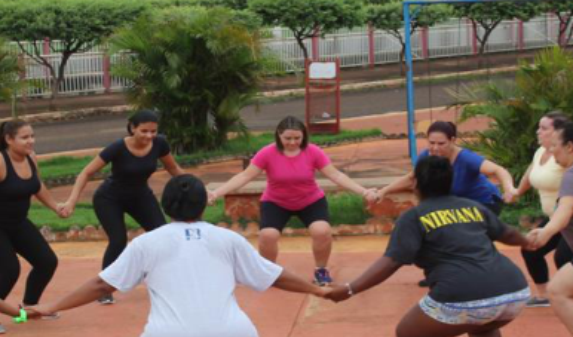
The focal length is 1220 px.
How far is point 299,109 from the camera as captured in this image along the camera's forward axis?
29079 millimetres

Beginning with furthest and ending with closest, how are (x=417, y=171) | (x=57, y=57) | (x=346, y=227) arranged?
(x=57, y=57) → (x=346, y=227) → (x=417, y=171)

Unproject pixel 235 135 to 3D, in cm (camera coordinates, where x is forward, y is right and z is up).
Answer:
(2018, -85, 54)

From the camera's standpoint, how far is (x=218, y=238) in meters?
5.72

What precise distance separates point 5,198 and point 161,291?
10.3 feet

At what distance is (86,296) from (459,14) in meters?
30.7

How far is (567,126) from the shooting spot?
7.14 meters

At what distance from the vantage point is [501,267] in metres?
6.11

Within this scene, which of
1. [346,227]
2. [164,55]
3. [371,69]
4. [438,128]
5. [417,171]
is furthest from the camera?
[371,69]

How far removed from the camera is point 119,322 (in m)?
8.80

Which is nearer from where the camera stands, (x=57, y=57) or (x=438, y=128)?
(x=438, y=128)

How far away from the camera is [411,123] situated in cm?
1410

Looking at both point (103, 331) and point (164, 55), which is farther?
point (164, 55)

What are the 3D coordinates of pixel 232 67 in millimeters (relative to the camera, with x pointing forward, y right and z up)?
(18436, -815, 1512)

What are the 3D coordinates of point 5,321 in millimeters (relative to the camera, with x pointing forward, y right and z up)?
(9038, -2104, -1142)

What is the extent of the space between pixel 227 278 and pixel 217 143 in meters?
13.1

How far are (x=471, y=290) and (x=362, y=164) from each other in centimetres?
1133

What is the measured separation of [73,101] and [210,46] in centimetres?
1506

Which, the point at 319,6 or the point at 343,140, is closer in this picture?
the point at 343,140

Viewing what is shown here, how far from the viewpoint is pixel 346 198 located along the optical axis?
40.5 ft

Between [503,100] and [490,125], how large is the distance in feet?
1.26

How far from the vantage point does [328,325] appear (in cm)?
858

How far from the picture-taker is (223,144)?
18.7 meters
